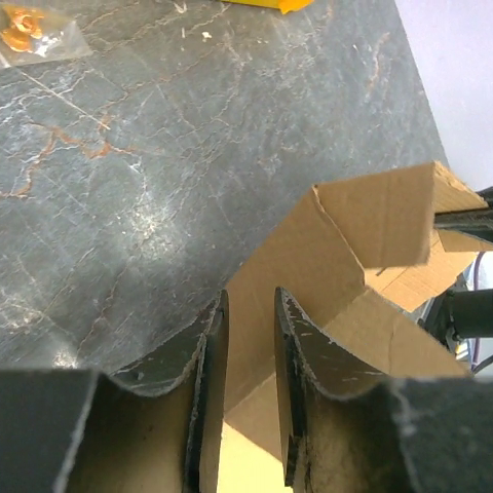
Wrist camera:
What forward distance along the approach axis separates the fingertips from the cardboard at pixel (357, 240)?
about 0.7 inches

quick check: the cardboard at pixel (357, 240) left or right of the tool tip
right

